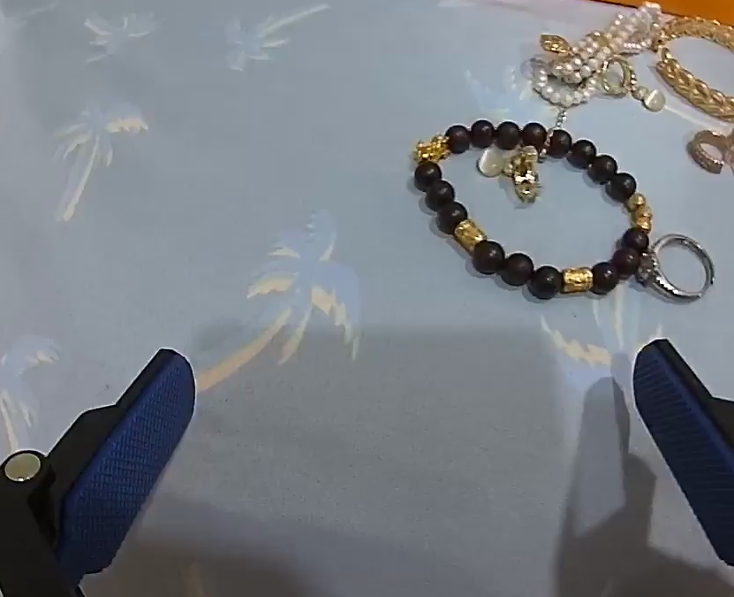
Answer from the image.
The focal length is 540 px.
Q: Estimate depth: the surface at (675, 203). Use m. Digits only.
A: 0.144
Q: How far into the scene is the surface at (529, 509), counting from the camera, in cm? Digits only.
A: 11.1
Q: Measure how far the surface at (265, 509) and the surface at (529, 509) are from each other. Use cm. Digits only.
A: 5.8
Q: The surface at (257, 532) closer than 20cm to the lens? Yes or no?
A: yes
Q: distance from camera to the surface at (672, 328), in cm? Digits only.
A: 12.6
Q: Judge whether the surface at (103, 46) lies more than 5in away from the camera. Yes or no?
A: yes
